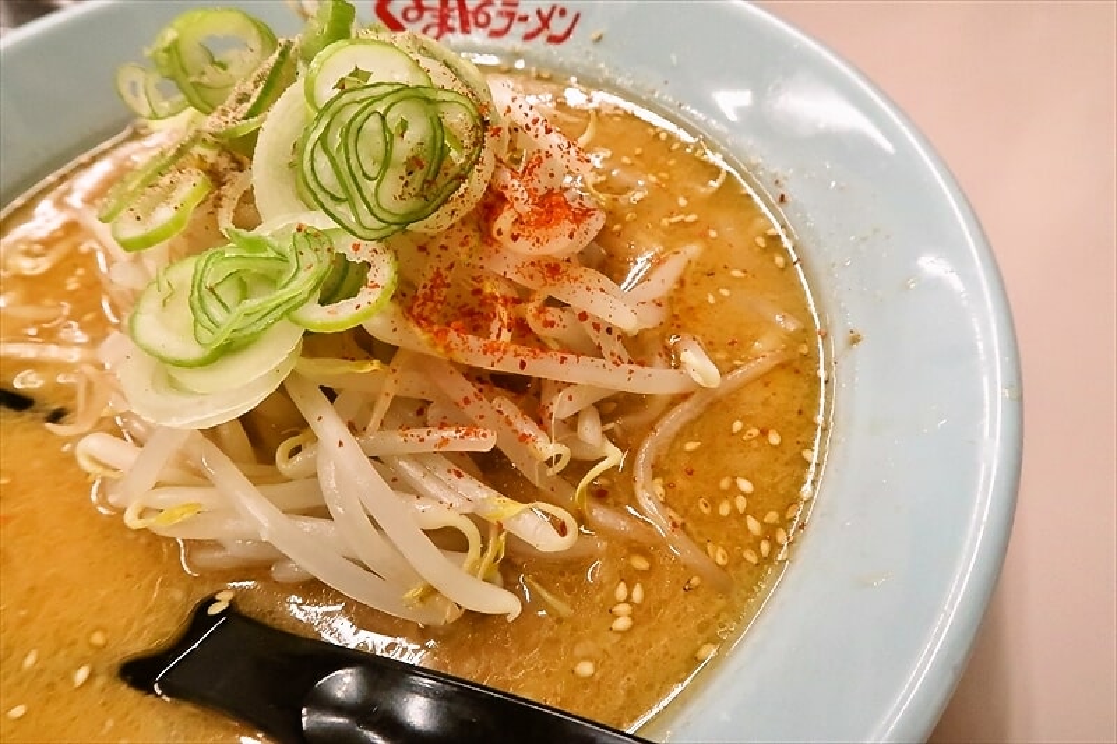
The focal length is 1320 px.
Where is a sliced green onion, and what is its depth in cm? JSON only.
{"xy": [229, 295], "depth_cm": 22.5}
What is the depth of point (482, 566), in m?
0.227
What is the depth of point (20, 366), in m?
0.271
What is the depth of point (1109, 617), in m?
0.238
